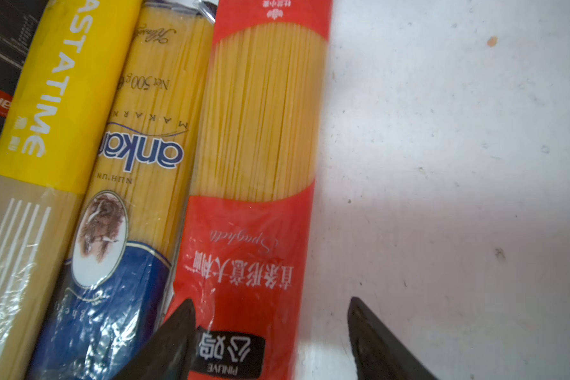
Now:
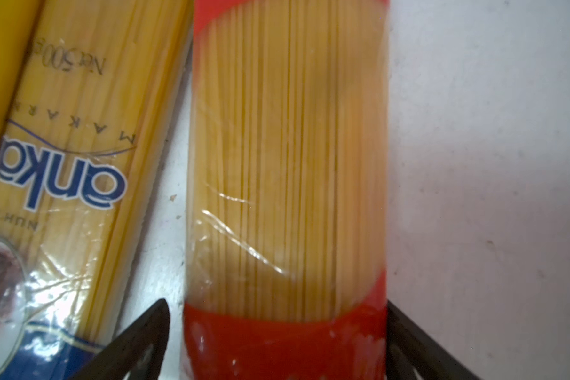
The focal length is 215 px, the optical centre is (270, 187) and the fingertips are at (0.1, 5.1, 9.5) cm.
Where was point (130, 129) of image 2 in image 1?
[184, 120]
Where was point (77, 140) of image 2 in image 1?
[153, 128]
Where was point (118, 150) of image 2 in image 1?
[178, 132]
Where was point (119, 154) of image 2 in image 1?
[179, 135]
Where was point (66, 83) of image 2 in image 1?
[146, 96]
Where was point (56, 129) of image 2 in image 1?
[141, 122]
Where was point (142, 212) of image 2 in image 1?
[192, 171]
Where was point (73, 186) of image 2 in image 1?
[152, 155]
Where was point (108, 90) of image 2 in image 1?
[170, 97]
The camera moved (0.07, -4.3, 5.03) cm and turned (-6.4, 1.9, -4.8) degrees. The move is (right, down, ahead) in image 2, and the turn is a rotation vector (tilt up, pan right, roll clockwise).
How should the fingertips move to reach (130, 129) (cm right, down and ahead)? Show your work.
Match in image 1: (184, 120)
Lens distortion: small
With the camera's turn undone = (184, 120) rotated by (6.4, -1.9, 4.8) degrees = (179, 84)
Disparity in x = 179 − 130 = 49 px
Pixels from centre = 179 − 270 = -91 px
Depth = (focal length × move right − pixels from centre × move ahead) / disparity = (215 × 0.07 − (-91) × 5.03) / 49 = (15.05 − (-457.73)) / 49 = 472.78 / 49 = 9.6 cm
Right of the camera ≈ -6.3 cm
Down from the camera ≈ -2.4 cm
From the fingertips = (right, down, depth) − fingertips = (-6.3, -2.4, 9.6) − (0.1, 5.1, 9.5) = (-6.4, -7.5, 0.1) cm
Between the fingers? no
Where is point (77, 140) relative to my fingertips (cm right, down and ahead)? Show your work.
Match in image 1: (153, 128)
Lens distortion: small
With the camera's turn undone = (153, 128) rotated by (6.4, -1.9, 4.8) degrees = (145, 89)
Disparity in x = 145 − 77 = 68 px
Pixels from centre = 145 − 270 = -125 px
Depth = (focal length × move right − pixels from centre × move ahead) / disparity = (215 × 0.07 − (-125) × 5.03) / 68 = (15.05 − (-628.75)) / 68 = 643.8 / 68 = 9.5 cm
Right of the camera = (x − centre x) × depth / focal length = (77 − 270) × 9.5 / 215 = -8.5 cm
Down from the camera = (y − centre y) × depth / focal length = (140 − 187) × 9.5 / 215 = -2.1 cm
From the fingertips = (right, down, depth) − fingertips = (-8.5, -2.1, 9.5) − (0.1, 5.1, 9.5) = (-8.6, -7.2, 0.0) cm
Between the fingers? no
